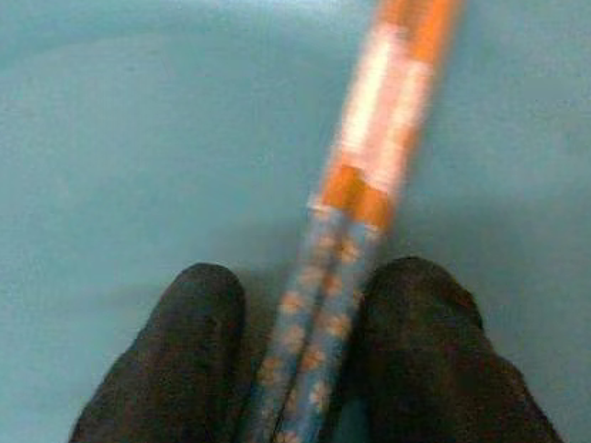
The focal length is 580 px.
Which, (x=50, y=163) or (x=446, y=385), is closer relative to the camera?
(x=446, y=385)

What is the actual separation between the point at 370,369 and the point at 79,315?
51mm

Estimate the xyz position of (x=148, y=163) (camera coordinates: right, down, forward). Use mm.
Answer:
(-28, -11, 108)

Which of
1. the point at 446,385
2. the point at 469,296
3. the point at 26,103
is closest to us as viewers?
the point at 446,385

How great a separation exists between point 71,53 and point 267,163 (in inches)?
1.89

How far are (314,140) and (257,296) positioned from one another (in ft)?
0.104

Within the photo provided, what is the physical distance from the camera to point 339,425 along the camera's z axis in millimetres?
88

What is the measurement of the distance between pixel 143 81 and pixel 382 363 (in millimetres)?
73

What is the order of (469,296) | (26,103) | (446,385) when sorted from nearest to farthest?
(446,385) → (469,296) → (26,103)

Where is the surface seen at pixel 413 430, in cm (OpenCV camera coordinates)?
(1.4, 2.5, 6.9)

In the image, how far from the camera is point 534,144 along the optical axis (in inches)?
4.33

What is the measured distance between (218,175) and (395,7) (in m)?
0.048

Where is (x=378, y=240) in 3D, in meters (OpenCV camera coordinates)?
(0.014, 0.003, 0.100)

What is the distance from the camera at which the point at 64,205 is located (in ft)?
0.342

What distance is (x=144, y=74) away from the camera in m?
0.115

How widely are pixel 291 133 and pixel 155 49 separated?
0.113ft

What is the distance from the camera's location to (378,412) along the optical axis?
78 mm

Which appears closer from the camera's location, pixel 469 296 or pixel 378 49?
pixel 469 296

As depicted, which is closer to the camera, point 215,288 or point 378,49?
point 215,288

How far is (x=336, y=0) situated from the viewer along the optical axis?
0.116 meters

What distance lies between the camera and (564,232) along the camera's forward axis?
10.6 centimetres

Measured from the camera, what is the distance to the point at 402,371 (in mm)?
73

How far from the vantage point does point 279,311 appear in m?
0.096
